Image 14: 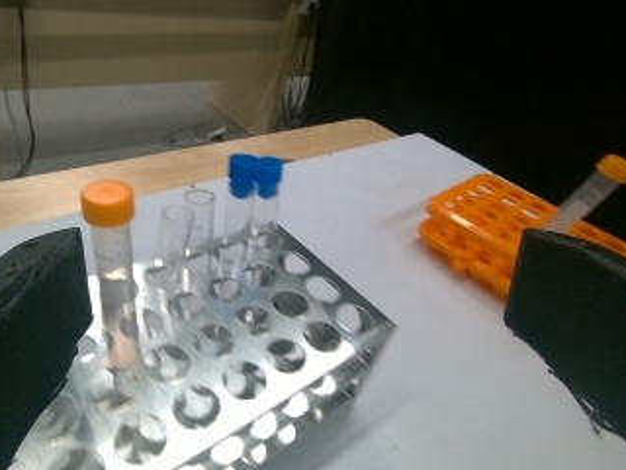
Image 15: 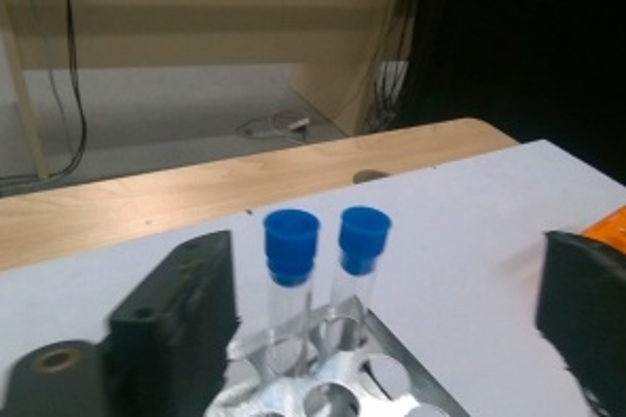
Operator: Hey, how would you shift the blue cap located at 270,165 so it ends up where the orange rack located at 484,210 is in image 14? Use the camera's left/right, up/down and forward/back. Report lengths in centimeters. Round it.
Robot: right 20, then down 1, then forward 16
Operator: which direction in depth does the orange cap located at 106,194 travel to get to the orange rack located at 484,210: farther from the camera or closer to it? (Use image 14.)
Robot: farther
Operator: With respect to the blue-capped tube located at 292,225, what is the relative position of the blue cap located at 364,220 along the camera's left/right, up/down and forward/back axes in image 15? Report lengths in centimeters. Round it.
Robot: right 2, then up 0, then forward 2
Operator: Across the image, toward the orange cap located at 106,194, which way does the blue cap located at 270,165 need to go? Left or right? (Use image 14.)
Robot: left
